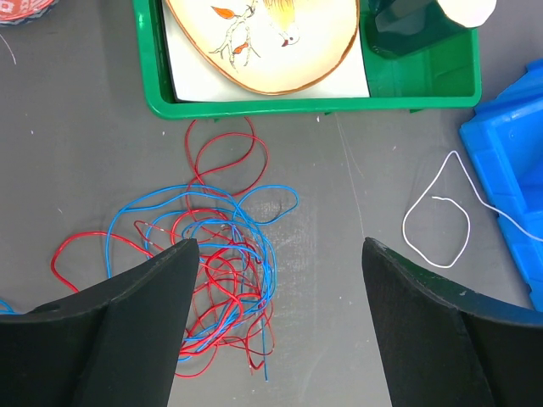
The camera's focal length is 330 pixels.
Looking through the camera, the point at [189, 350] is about 33 cm away.
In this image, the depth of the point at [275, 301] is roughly 36 cm.
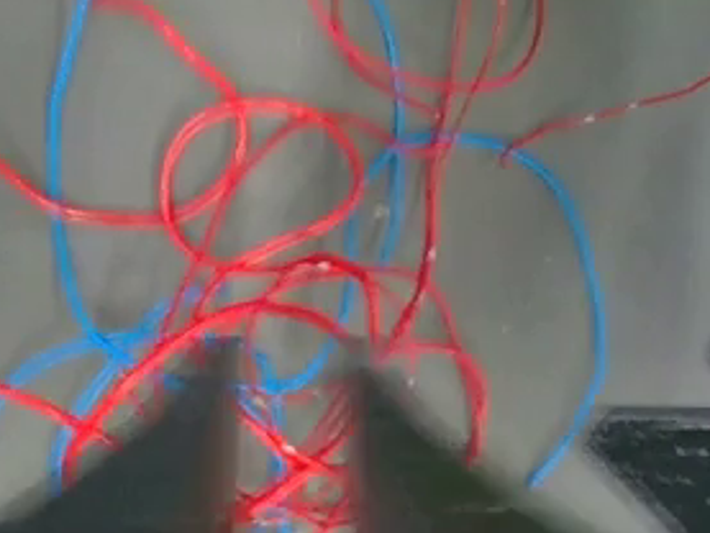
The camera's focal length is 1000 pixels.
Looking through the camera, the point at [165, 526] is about 8 cm away.
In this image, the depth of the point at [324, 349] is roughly 32 cm.
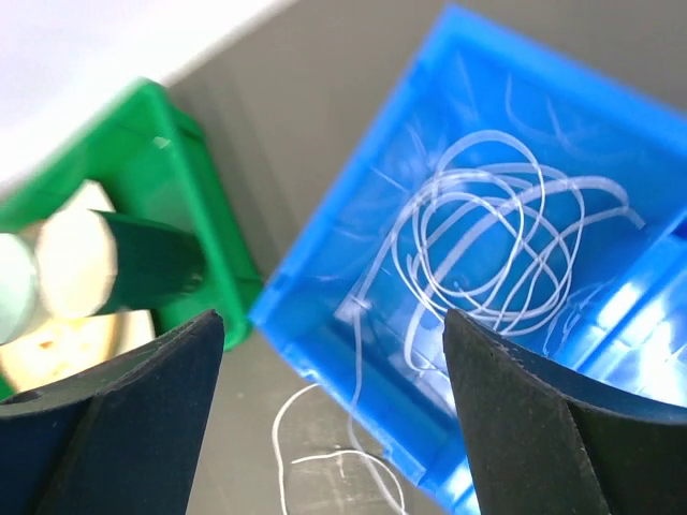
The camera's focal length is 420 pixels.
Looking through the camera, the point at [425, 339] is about 32 cm away.
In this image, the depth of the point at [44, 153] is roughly 53 cm.
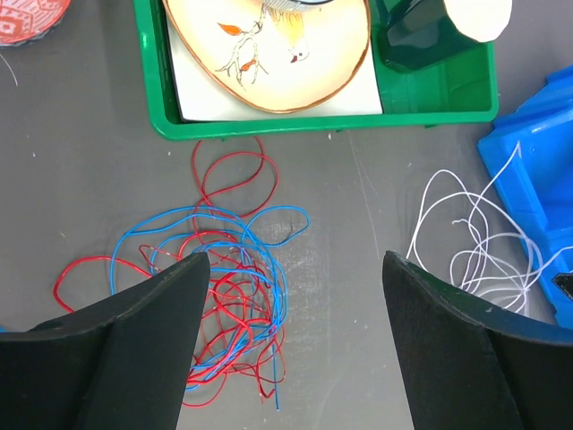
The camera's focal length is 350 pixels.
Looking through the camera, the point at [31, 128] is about 28 cm away.
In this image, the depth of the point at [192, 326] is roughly 13 cm.
